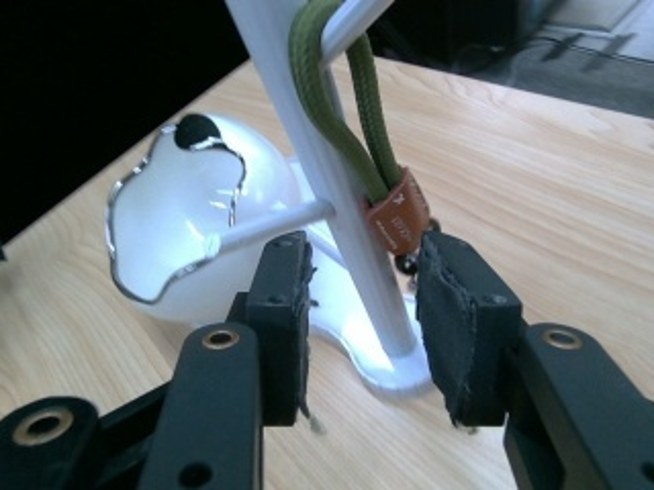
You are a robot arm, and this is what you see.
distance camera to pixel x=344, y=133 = 13 centimeters.
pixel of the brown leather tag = x=397, y=215
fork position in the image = Fork not visible.
